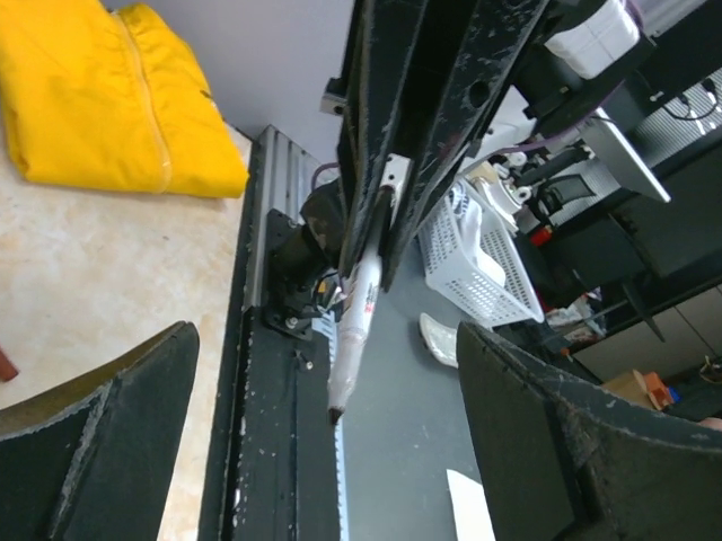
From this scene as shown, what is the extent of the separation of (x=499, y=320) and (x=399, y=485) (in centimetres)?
51.8

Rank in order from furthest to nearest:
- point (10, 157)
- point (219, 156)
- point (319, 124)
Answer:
point (319, 124) > point (219, 156) > point (10, 157)

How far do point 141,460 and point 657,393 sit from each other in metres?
4.210

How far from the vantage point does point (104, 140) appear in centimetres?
44.9

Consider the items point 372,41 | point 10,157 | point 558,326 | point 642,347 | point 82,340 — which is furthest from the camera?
point 642,347

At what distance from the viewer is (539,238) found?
440.6 cm

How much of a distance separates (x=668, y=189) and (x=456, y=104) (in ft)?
17.045

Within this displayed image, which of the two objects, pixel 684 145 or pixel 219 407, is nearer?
pixel 219 407

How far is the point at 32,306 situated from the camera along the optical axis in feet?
1.152

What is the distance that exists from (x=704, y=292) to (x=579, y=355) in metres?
1.116

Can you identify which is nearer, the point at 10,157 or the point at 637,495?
the point at 637,495

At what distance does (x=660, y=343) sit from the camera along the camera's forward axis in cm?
438.9

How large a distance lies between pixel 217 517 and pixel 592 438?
0.376 meters

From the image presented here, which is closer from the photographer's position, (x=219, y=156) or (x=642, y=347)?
(x=219, y=156)

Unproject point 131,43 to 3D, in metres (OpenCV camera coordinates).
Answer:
(-0.269, -0.266, 0.547)

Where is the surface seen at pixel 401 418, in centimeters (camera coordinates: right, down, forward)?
(5.0, 19.0, 62.9)

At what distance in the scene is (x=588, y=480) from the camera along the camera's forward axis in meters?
0.078

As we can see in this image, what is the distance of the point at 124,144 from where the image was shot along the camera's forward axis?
46.4 centimetres

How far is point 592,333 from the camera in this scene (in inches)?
169.27

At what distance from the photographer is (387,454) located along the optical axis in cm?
56.8

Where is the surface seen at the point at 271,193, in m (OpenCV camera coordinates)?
(-0.131, -0.112, 0.698)

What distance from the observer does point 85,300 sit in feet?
1.270

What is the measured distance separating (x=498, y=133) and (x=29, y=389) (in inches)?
18.51
